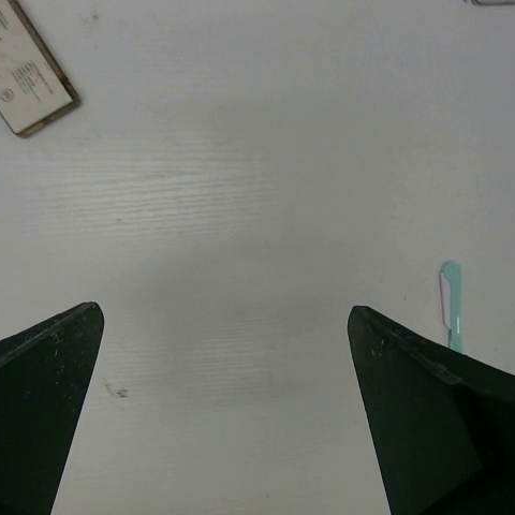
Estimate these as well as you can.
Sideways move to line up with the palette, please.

15.4 cm to the left

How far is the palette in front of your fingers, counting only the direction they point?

19.7 cm

